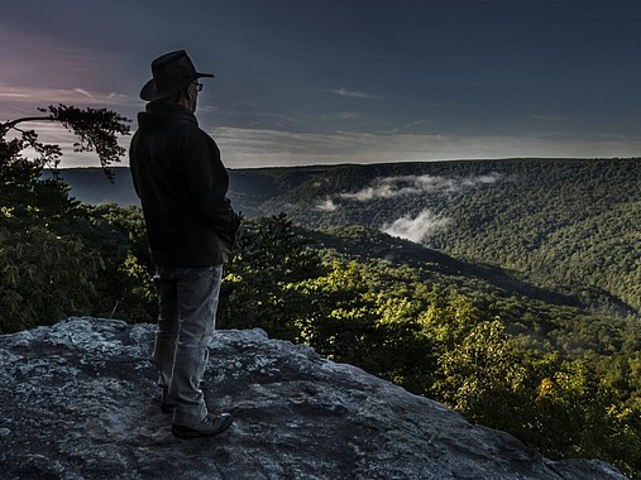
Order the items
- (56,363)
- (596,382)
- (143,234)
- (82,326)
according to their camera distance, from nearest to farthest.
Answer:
(56,363) < (82,326) < (143,234) < (596,382)

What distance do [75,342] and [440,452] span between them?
4283 millimetres

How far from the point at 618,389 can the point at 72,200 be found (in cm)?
5091

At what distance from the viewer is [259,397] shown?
4534 mm

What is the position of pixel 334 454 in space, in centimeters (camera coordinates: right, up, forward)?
(11, -170, 356)

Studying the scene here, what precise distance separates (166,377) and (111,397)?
2.27 feet

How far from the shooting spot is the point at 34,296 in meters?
10.3

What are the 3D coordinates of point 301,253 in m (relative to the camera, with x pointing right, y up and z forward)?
(-0.88, -0.65, 20.53)

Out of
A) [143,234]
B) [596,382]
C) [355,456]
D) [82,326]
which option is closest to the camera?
[355,456]

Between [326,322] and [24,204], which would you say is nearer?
[24,204]

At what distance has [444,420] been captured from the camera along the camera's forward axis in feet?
15.3

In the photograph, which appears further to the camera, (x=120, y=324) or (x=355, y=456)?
(x=120, y=324)

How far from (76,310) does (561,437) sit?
18.6 metres

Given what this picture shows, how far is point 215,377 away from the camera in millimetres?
4936

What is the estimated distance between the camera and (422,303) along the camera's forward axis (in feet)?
160

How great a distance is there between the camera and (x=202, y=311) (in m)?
3.54

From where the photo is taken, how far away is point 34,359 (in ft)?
15.4

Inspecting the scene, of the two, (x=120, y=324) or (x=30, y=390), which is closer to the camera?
(x=30, y=390)

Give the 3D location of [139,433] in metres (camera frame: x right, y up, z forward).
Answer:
(-1.47, -1.58, 3.58)

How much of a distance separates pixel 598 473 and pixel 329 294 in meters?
16.4

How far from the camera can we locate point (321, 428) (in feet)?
13.0

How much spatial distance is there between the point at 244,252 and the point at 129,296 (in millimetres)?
5245

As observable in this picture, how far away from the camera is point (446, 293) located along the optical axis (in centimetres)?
7781
